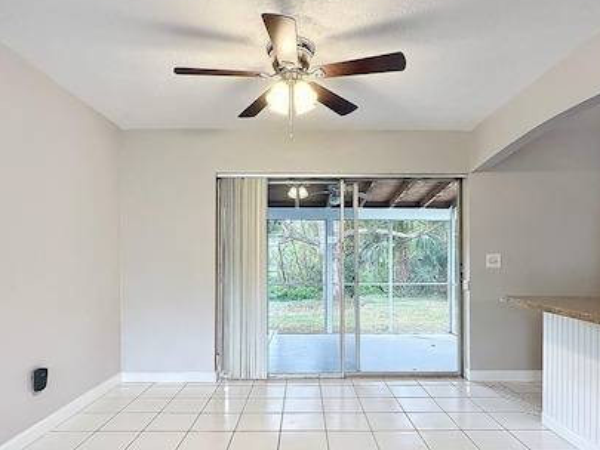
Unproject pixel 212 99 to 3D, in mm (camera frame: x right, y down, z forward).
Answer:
(-679, -959, 3413)

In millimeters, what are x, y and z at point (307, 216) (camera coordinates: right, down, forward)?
(79, -70, 4509)

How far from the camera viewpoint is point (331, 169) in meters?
4.20

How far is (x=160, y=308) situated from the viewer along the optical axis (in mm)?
4077

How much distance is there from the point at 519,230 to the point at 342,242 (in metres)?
1.72

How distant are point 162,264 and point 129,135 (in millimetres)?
1286

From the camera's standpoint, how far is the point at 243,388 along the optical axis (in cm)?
386

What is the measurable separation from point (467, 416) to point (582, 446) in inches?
30.4

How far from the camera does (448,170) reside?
4.20 meters

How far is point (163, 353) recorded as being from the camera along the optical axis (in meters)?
4.06

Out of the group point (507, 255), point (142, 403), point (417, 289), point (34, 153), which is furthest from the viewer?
point (417, 289)

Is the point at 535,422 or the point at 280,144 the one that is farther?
the point at 280,144

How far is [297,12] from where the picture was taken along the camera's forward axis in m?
2.25

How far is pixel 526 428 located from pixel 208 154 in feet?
11.6

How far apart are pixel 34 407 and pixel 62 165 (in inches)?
67.0

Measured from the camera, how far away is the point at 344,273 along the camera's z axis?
4328mm

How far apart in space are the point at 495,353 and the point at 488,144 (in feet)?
6.53

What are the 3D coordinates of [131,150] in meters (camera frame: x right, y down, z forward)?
(-1.63, -0.71, 4.21)

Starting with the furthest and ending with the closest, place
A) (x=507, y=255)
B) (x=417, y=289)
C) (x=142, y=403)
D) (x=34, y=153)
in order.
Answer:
1. (x=417, y=289)
2. (x=507, y=255)
3. (x=142, y=403)
4. (x=34, y=153)

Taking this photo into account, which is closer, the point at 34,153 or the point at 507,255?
the point at 34,153

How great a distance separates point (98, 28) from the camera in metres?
2.43

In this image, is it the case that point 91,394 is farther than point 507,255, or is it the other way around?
point 507,255

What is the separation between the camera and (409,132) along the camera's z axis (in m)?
4.23
